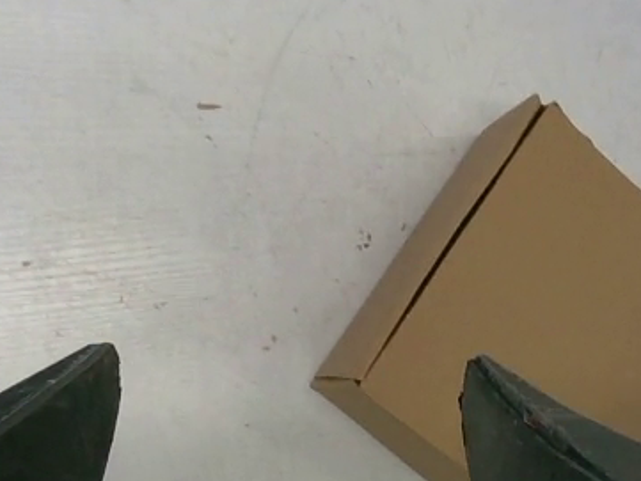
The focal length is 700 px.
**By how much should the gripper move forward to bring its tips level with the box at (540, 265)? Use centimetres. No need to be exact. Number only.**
15

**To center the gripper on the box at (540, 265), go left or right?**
right

